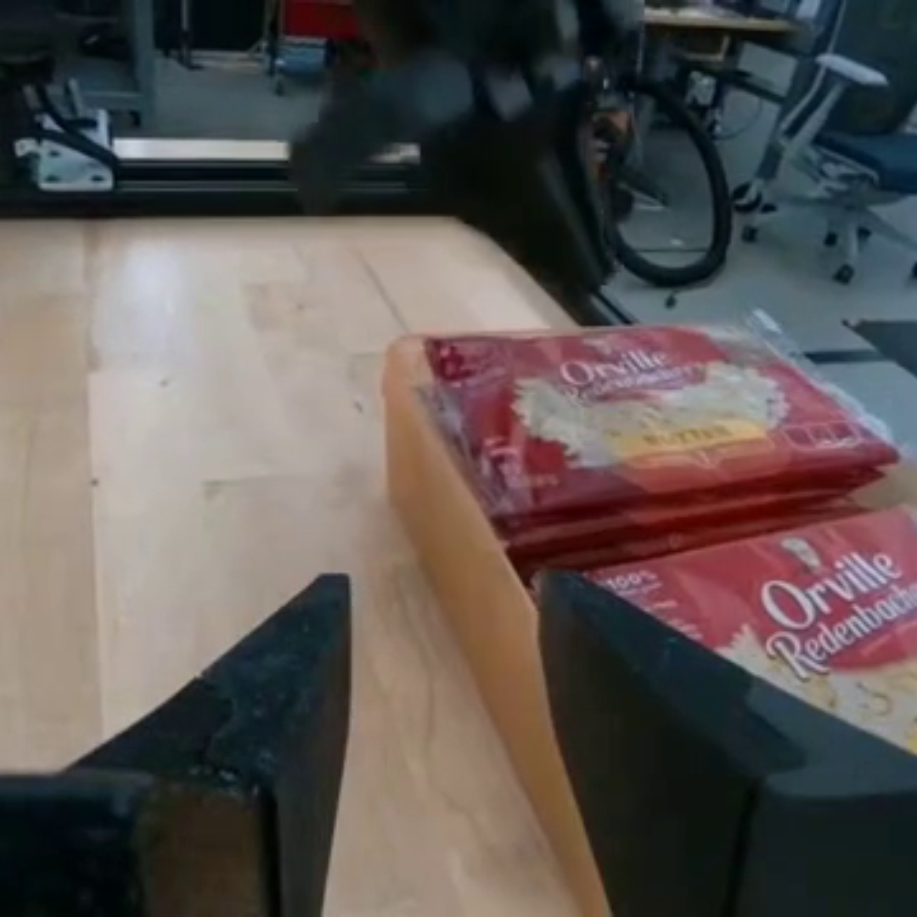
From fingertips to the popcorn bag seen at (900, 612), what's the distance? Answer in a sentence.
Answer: The straight-line distance between the gripper tips and the popcorn bag seen at (900, 612) is 207 mm.
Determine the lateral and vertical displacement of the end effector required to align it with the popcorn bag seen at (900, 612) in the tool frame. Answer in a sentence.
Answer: The alignment correction needed for the popcorn bag seen at (900, 612) in the gripper's own frame is 152 mm right and 73 mm down.
